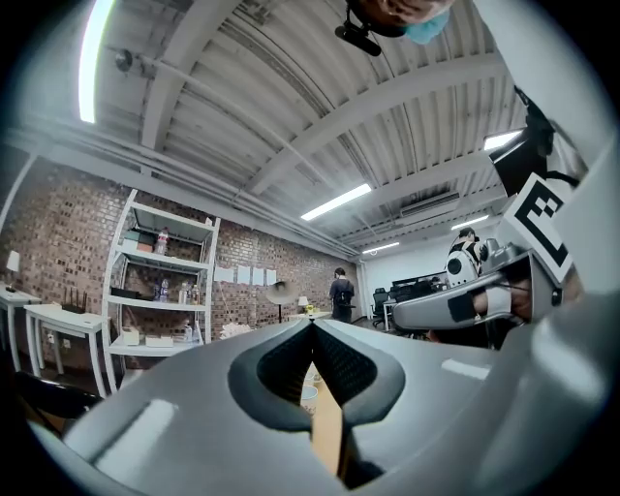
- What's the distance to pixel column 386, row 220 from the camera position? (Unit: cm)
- Around 356.9 centimeters.
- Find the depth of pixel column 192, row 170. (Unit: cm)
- 138.9 centimeters, roughly.
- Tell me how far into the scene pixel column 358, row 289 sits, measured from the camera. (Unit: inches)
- Somewhere near 214.1 inches.
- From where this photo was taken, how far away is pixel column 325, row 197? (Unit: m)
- The depth is 2.760 meters.
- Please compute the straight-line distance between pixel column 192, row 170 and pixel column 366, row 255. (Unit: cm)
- It's about 547.2 centimeters.
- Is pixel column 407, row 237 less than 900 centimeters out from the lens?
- Yes
